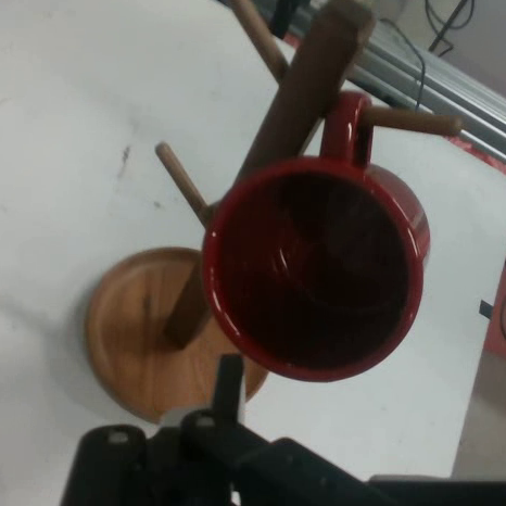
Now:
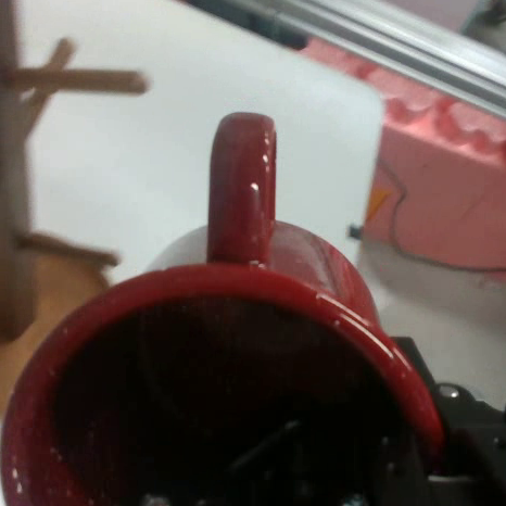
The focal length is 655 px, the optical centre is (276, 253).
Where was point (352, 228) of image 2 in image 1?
[482, 304]
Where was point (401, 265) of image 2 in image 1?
[480, 363]
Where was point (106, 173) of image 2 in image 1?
hidden
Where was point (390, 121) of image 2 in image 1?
hidden
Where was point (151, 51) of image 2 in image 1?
hidden
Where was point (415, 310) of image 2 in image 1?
[490, 410]
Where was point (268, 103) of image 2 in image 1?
[414, 177]
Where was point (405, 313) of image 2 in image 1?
[480, 412]
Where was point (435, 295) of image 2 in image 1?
out of view
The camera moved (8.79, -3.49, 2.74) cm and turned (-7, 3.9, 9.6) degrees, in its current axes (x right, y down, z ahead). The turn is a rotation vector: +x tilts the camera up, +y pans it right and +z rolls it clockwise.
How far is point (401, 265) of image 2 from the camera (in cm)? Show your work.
In image 1: (480, 363)
Lens distortion: small
Corrected for the turn = (480, 363) rotated by (7, -3.9, -9.6) degrees = (439, 250)
Shift in x = 439 - 401 = 38 px
Pixels from centre = 439 - 276 = 163 px
Depth = (focal length * move right - pixels from centre * move ahead) / shift = (655 * 8.79 - 163 * 2.74) / 38 = (5757.45 - 446.62) / 38 = 5310.83 / 38 = 139.8 cm
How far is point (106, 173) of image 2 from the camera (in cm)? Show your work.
In image 1: hidden, so can't triangulate
Estimated depth ≈ 57.6 cm
